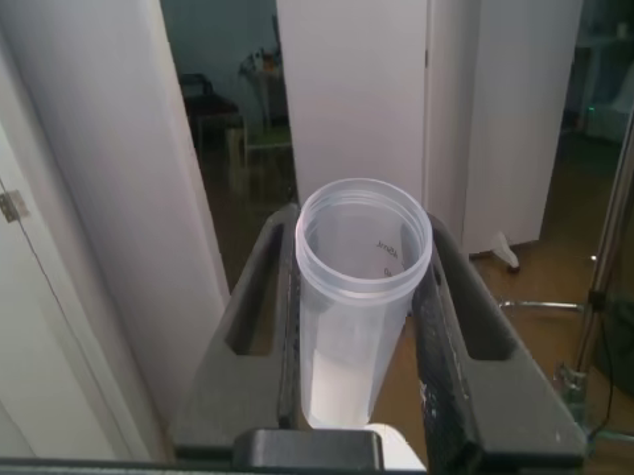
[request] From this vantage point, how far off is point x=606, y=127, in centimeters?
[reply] about 298.2 cm
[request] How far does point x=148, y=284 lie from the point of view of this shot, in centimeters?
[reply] about 95.5 cm
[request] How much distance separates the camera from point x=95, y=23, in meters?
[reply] about 0.688 m
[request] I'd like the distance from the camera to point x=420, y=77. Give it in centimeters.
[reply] about 118.5 cm
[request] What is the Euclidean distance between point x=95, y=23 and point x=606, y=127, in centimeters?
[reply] about 333.8 cm
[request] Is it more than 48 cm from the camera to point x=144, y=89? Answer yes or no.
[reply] yes
